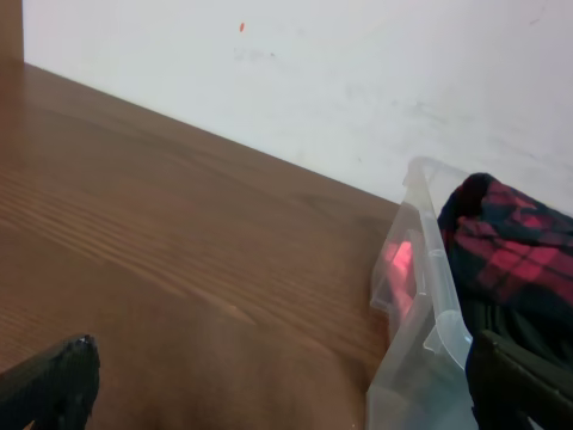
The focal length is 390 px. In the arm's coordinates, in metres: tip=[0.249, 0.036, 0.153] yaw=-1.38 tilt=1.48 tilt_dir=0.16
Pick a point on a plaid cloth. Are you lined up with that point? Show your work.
Plaid cloth: pixel (536, 260)
Spot straight below the gripper: below the image
Gap right in the image ≈ 0.193 m
Gap up in the image ≈ 0.141 m
Image right, in the arm's axes = (cos(yaw), sin(yaw)) = (cos(-1.38), sin(-1.38)) = (0.190, -0.982)
Image up, in the arm's axes = (-sin(yaw), cos(yaw)) = (0.982, 0.190)
Move = gap right × image right + gap up × image up = 0.193 × (0.190, -0.982) + 0.141 × (0.982, 0.190) = (0.175, -0.163) m
Goal = tip + move = (0.249, 0.036) + (0.175, -0.163) = (0.424, -0.127) m
Length of the move = √(0.175² + (-0.163)²) = 0.239 m
Lined up (within 0.02 m)? 0.239 ≥ 0.02, so no
